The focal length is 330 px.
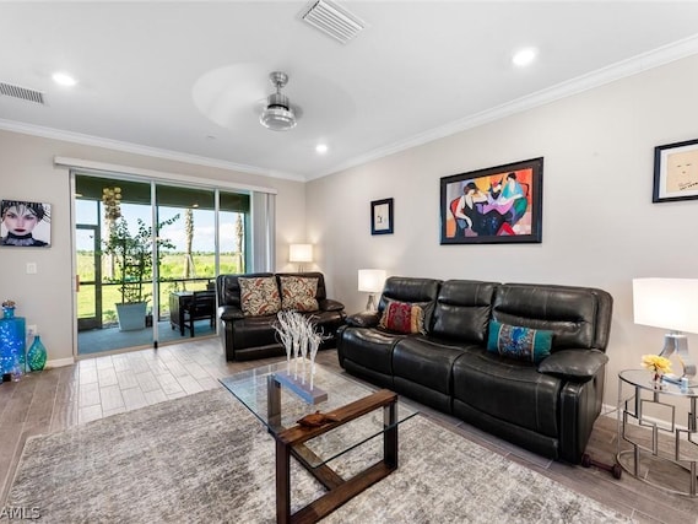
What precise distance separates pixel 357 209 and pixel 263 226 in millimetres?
1699

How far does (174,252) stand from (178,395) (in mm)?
2442

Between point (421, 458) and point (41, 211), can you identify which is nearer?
point (421, 458)

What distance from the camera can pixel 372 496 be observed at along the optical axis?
173 centimetres

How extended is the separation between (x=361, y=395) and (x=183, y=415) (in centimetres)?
149

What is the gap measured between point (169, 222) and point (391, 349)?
3.66 m

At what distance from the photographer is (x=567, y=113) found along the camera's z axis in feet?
9.16

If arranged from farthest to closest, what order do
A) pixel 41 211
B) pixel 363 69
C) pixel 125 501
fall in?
1. pixel 41 211
2. pixel 363 69
3. pixel 125 501

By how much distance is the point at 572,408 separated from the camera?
1.89 metres

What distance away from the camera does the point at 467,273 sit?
352 centimetres

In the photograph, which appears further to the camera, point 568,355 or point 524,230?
point 524,230

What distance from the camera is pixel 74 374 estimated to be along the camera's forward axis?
136 inches

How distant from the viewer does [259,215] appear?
547cm

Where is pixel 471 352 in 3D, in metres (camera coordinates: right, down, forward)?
(0.95, 0.70, 2.57)

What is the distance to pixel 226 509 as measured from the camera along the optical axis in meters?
1.64

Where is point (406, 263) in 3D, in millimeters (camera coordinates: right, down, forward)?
(724, 16, 4147)

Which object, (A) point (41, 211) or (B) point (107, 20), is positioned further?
(A) point (41, 211)

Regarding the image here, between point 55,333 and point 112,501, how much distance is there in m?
2.97

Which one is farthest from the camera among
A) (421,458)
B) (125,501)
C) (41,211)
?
(41,211)

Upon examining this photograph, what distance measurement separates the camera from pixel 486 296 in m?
3.00

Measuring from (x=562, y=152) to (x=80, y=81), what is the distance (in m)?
4.01

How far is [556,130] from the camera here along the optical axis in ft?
9.37

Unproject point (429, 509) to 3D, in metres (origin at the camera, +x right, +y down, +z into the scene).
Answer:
(0.40, 1.23, 1.64)
